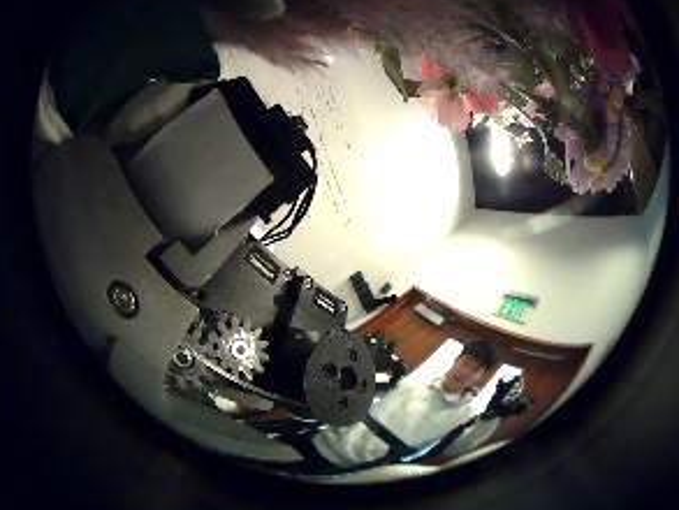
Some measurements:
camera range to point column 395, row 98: 95.8 cm
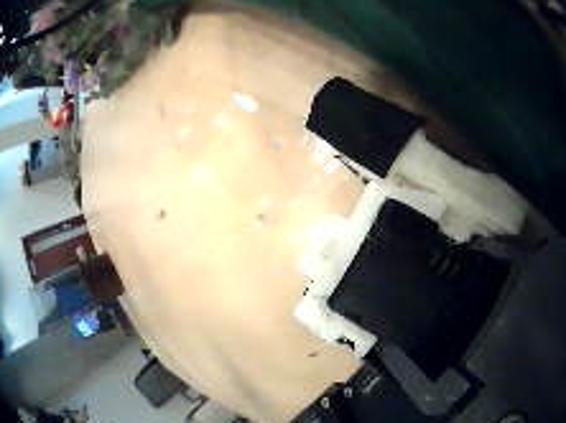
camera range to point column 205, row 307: 14.9 cm
